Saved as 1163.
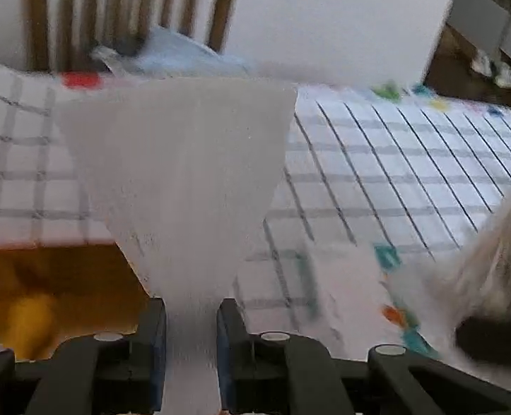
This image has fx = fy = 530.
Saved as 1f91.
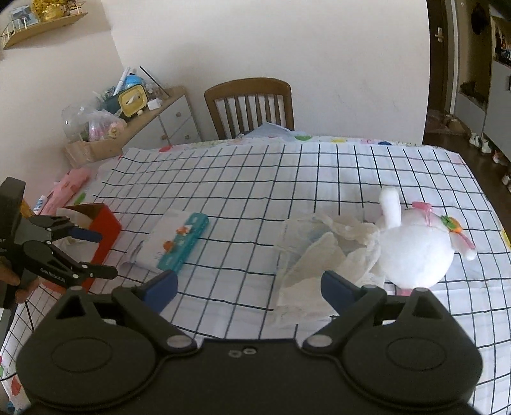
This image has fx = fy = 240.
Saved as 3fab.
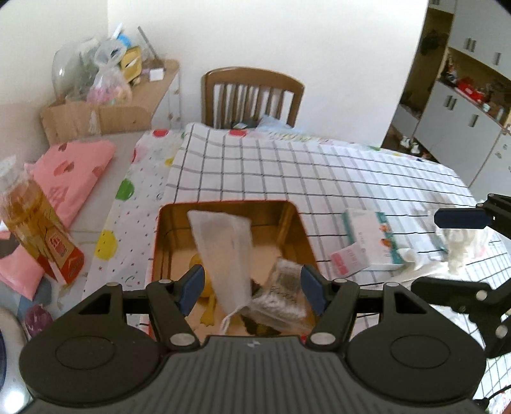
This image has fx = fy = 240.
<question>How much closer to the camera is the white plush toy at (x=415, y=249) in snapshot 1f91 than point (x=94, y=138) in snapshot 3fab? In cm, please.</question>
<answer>29.0 cm</answer>
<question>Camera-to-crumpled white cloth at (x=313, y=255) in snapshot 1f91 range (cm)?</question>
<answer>26.3 cm</answer>
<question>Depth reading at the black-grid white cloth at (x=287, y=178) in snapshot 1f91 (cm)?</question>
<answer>42.3 cm</answer>
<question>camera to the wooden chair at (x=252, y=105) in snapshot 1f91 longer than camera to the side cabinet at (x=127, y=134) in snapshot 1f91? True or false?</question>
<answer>True</answer>
